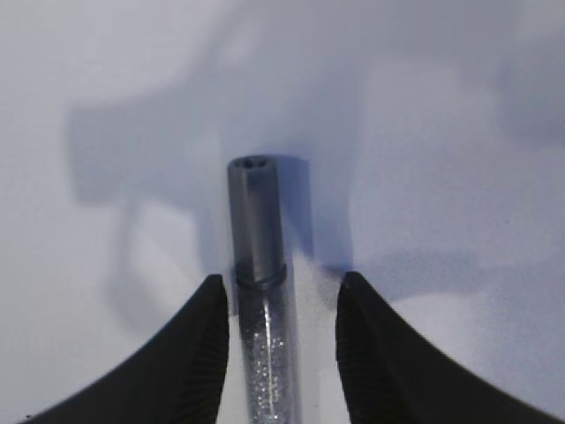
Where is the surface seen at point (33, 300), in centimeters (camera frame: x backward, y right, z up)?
(-13.5, -7.8, -3.3)

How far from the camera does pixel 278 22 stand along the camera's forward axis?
0.321 ft

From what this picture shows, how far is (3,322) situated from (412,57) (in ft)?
0.475

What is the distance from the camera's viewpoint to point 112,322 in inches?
5.35

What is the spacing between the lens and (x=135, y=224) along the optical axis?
12.1 centimetres

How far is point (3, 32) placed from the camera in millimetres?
104

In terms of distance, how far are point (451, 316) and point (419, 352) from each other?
51 millimetres

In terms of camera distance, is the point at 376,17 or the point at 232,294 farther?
the point at 232,294

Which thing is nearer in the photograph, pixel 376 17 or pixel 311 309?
pixel 376 17

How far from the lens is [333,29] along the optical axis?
0.320ft

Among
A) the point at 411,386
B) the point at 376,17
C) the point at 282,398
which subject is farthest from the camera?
the point at 282,398

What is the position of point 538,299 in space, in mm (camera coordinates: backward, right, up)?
(-120, 70, -29)

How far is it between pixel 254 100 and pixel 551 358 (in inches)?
4.43

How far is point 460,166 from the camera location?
10.7 centimetres

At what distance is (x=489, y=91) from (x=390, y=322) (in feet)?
0.187

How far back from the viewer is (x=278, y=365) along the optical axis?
115 millimetres

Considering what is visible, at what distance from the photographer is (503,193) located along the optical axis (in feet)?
0.358

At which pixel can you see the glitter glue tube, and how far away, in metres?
(262,301), 0.107 metres
